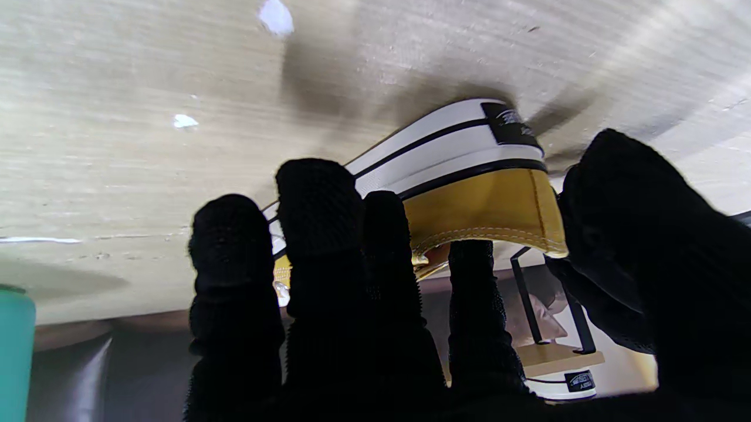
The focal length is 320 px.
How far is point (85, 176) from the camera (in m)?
0.14
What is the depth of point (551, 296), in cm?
76.3
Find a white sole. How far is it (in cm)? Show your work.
Location: (447, 148)
Opposite edges: (433, 111), (449, 183)
Size in pixels = √((449 − 433)² + (183 − 111)²) = 74 px
True size ≈ 3.2 cm
Depth = focal length × true size / size in pixels = 320 × 3.2 / 74 = 13.8 cm
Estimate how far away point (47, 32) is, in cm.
7.9
